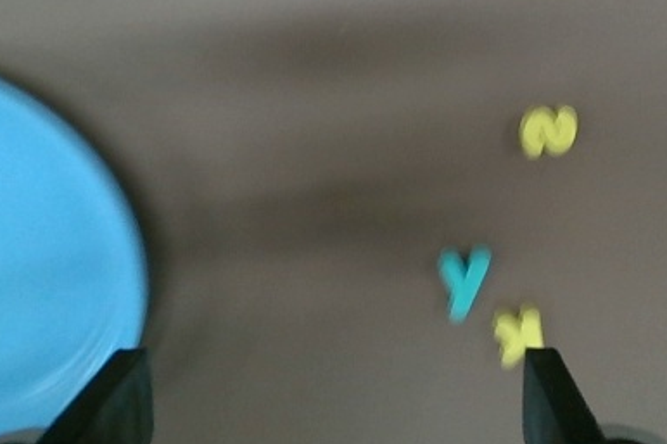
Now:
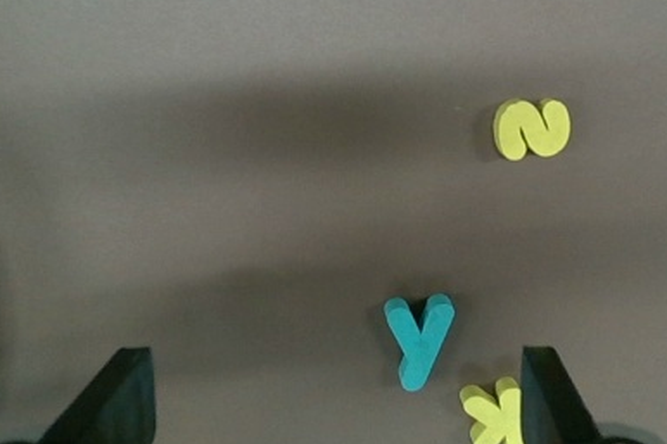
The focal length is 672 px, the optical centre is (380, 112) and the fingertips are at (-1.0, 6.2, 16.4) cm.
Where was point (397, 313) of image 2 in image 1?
[448, 263]
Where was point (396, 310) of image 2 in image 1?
[448, 259]
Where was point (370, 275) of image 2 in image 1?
[428, 227]
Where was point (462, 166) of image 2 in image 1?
[495, 156]
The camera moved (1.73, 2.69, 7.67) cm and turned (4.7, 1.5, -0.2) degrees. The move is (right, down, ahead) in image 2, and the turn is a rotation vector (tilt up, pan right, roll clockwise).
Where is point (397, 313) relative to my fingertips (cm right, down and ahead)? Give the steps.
Same point in image 1: (448, 263)
Lens distortion: small
With the camera's turn undone = (448, 263) rotated by (-4.7, -1.5, 0.2) degrees = (431, 322)
Shift in x = 431 - 397 = 34 px
Pixels from centre = 431 - 380 = 51 px
Depth = (focal length * move right - pixels from centre * move ahead) / shift = (672 * 1.73 - 51 * 7.67) / 34 = (1162.56 - 391.17) / 34 = 771.39 / 34 = 22.7 cm
Right of the camera = (x - centre x) * depth / focal length = (397 - 380) * 22.7 / 672 = 0.6 cm
Down from the camera = (y - centre y) * depth / focal length = (313 - 112) * 22.7 / 672 = 6.8 cm
Offset = (right, down, depth) - fingertips = (0.6, 6.8, 22.7) - (-1.0, 6.2, 16.4) = (1.6, 0.6, 6.3) cm
Would closing now pinch that exact spot? no
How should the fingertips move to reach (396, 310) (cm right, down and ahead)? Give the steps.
Same point in image 1: (448, 259)
Lens distortion: small
With the camera's turn undone = (448, 259) rotated by (-4.7, -1.5, 0.2) degrees = (431, 318)
Shift in x = 431 - 396 = 35 px
Pixels from centre = 431 - 380 = 51 px
Depth = (focal length * move right - pixels from centre * move ahead) / shift = (672 * 1.73 - 51 * 7.67) / 35 = (1162.56 - 391.17) / 35 = 771.39 / 35 = 22.0 cm
Right of the camera = (x - centre x) * depth / focal length = (396 - 380) * 22.0 / 672 = 0.5 cm
Down from the camera = (y - centre y) * depth / focal length = (310 - 112) * 22.0 / 672 = 6.5 cm
Offset = (right, down, depth) - fingertips = (0.5, 6.5, 22.0) - (-1.0, 6.2, 16.4) = (1.5, 0.3, 5.6) cm
Would closing now pinch that exact spot? no
